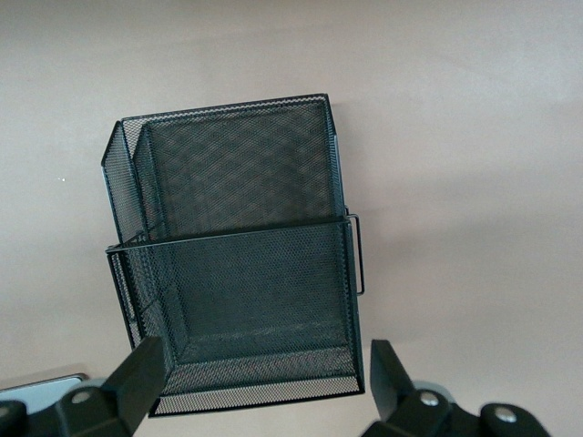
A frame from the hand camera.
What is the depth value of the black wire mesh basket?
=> Roughly 509 mm.
